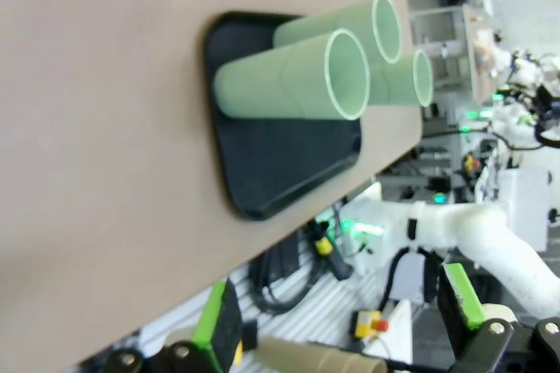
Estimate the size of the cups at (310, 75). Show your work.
Physical span ≈ 17.4 cm
Edges: (215, 75), (370, 75)
Span in pixels = 370 − 215 = 155 px
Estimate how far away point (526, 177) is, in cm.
203.2
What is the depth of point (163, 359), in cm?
10.0
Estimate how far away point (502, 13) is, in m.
3.69
